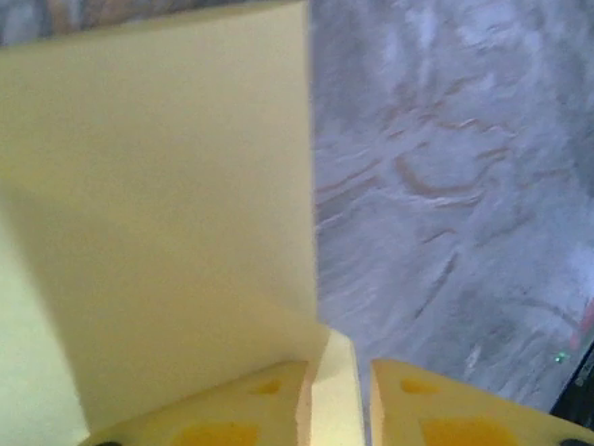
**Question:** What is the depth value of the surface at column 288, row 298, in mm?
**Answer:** 91

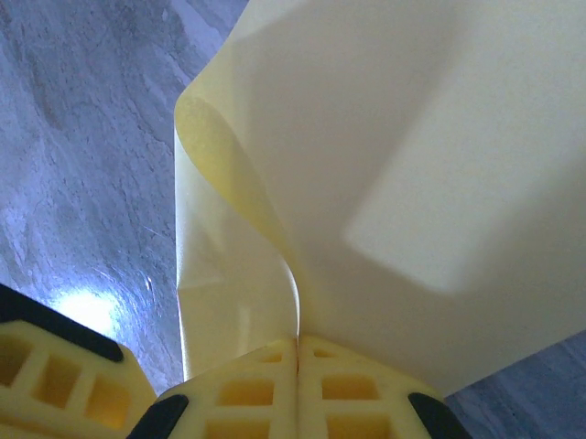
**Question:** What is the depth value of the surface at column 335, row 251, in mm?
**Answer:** 85

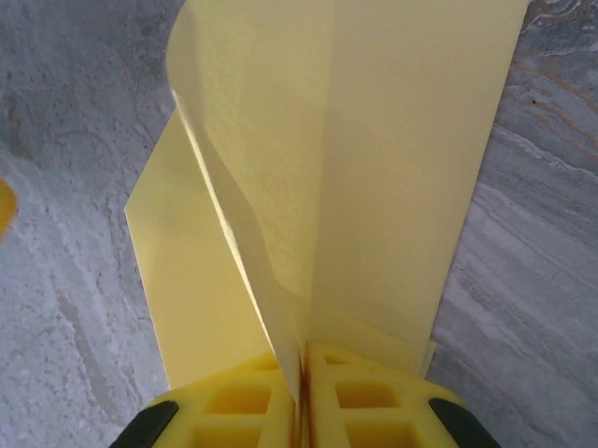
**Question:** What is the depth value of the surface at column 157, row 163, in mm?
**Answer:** 123

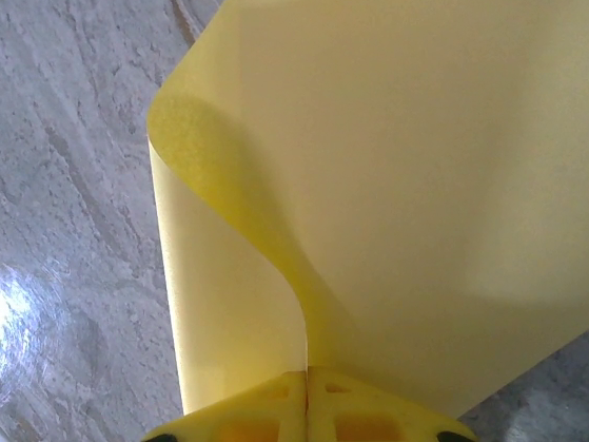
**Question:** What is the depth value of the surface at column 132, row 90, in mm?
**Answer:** 108

